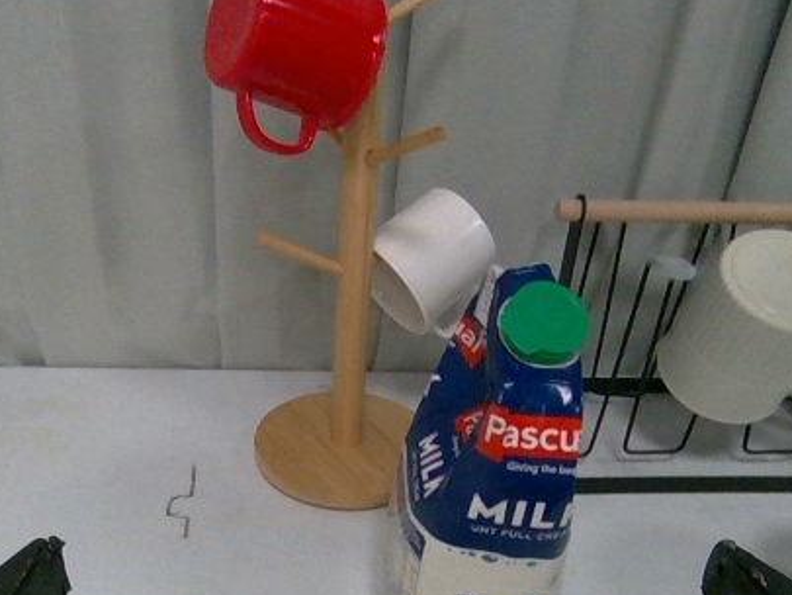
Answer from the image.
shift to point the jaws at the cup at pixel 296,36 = Left 10 millimeters, up 28 millimeters
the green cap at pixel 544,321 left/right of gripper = Right
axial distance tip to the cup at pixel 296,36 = 312 millimeters
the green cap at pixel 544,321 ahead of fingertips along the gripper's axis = 175 millimeters
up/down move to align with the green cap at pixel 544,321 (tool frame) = Down 52 millimeters
